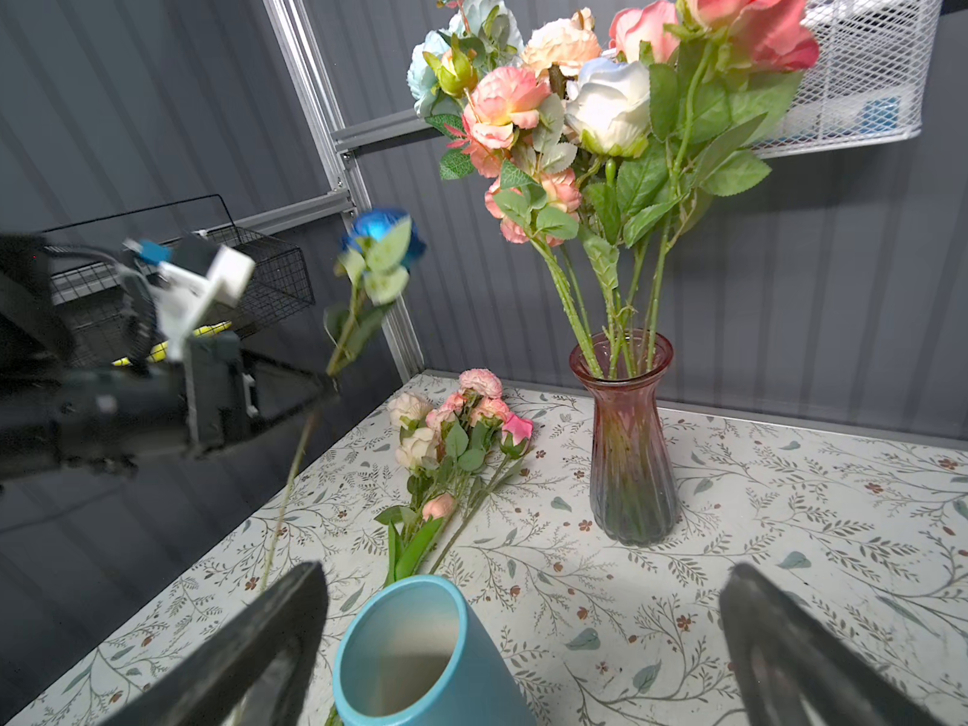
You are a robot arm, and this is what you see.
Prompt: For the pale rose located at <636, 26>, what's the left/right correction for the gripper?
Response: right by 3.2 in

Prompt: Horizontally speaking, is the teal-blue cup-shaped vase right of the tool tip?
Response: no

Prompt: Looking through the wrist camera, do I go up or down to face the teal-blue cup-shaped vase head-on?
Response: down

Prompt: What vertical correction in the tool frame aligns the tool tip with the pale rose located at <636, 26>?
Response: up by 6.3 in

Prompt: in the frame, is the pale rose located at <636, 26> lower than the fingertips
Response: no

